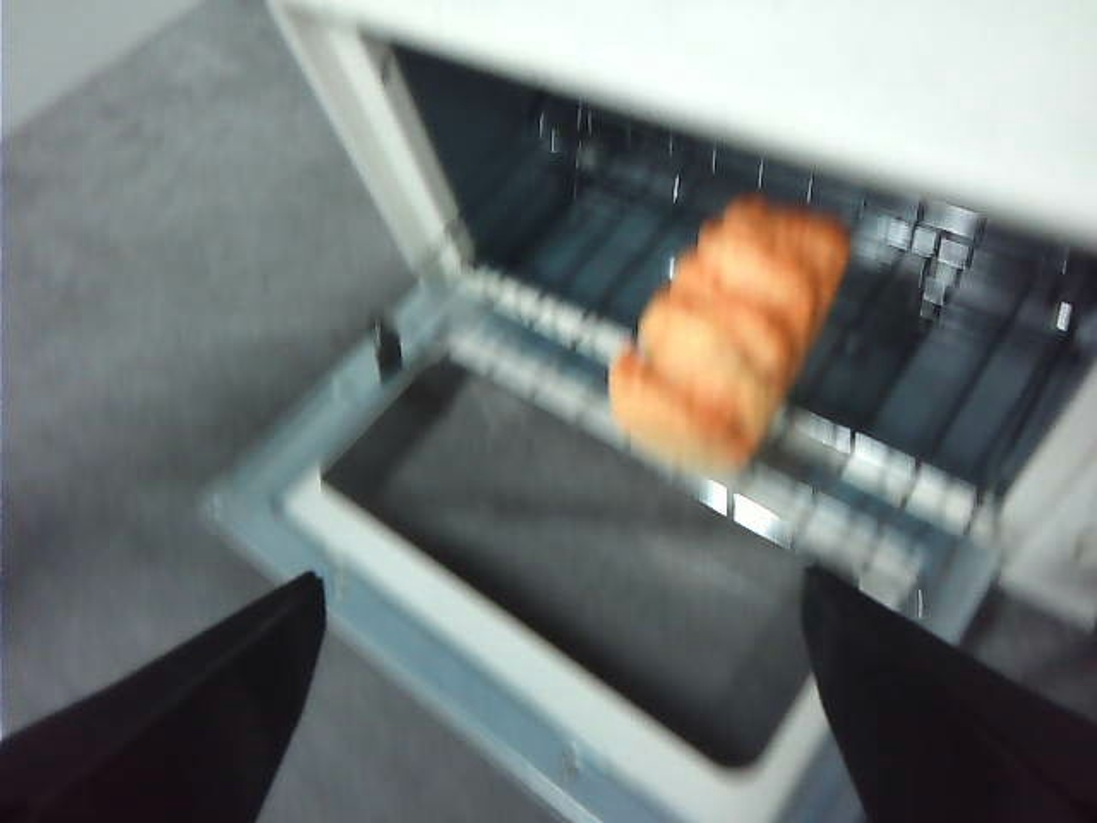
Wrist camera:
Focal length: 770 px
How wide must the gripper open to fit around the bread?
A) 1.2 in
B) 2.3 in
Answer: B) 2.3 in
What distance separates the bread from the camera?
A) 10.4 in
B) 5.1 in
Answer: A) 10.4 in
